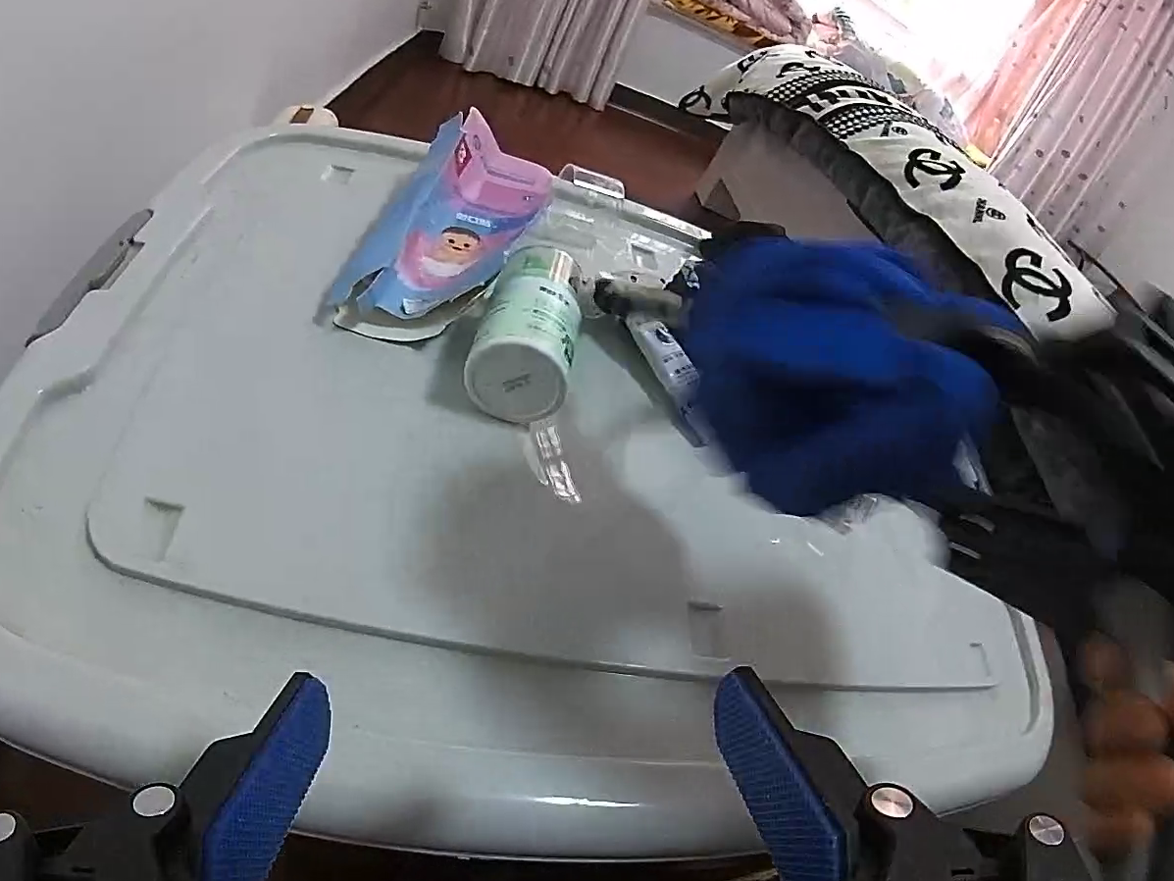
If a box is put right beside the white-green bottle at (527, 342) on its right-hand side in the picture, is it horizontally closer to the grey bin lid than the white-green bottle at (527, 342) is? no
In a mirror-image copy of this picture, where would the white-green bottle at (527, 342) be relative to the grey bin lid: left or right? left
